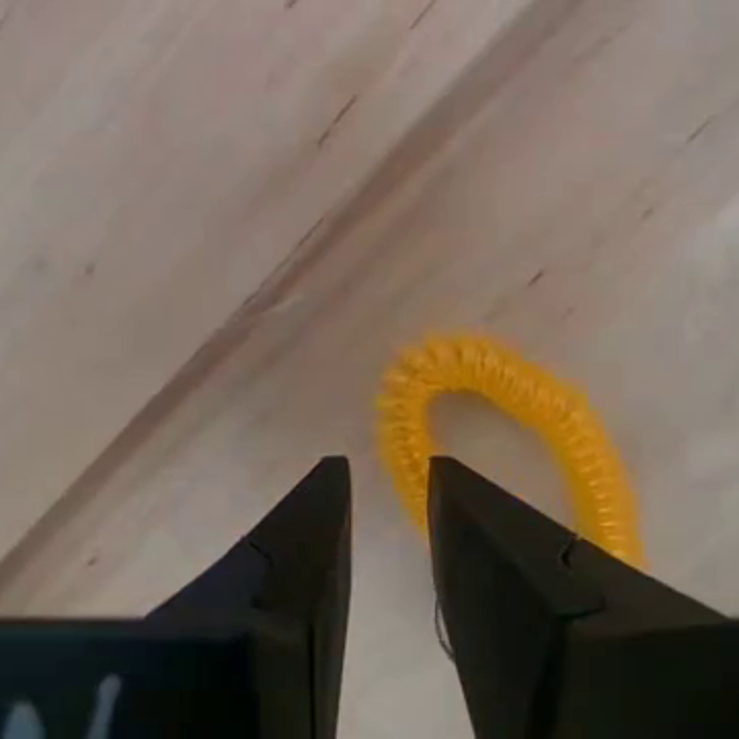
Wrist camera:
Query: left shift needed to align gripper with the orange spring keychain located at column 512, row 444? (yes/no)
Result: No
